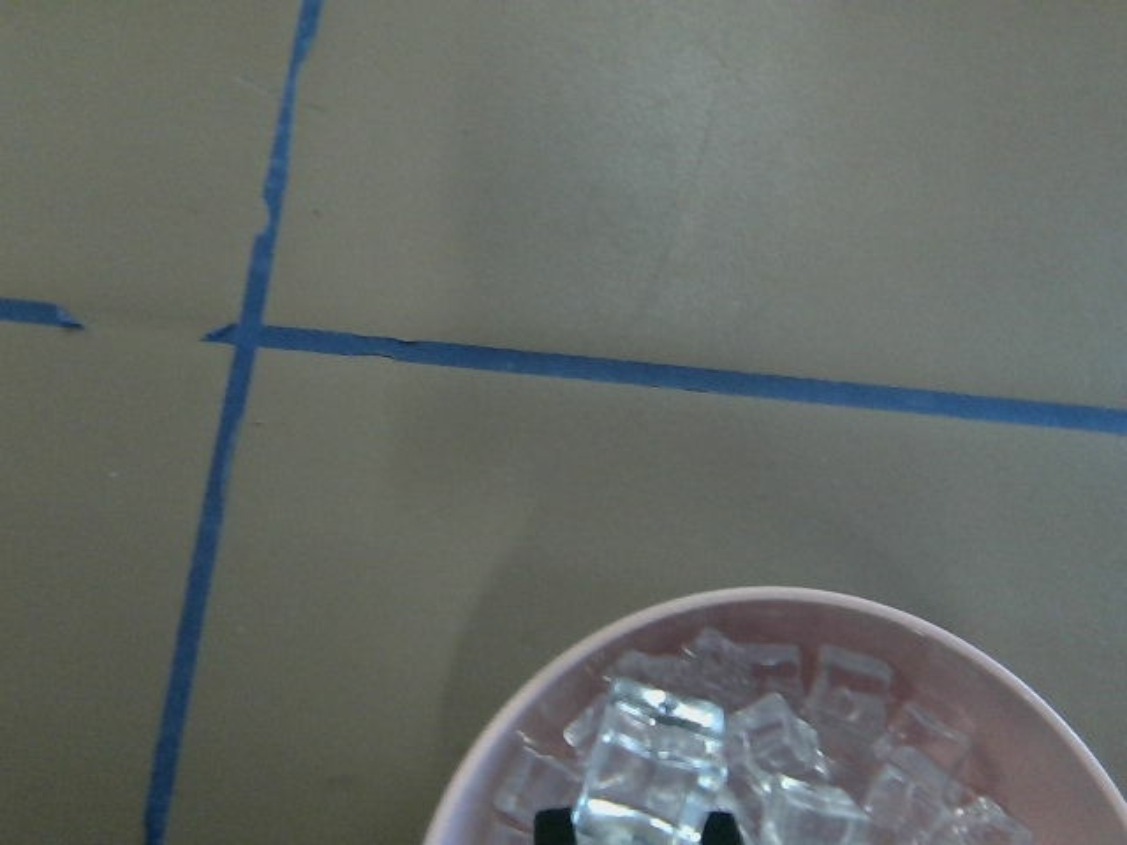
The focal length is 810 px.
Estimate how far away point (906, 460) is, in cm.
33.0
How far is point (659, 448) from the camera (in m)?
0.335
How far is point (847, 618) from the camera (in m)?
0.234
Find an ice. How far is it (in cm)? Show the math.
Location: (655, 766)
Opposite edges: (591, 756), (718, 793)
Apparent size = √((718 − 591)² + (793 − 756)²) = 132 px
Physical size ≈ 4.2 cm
Distance from the camera = focal length × physical size ÷ apparent size = 810 × 4.2 ÷ 132 = 25.8 cm
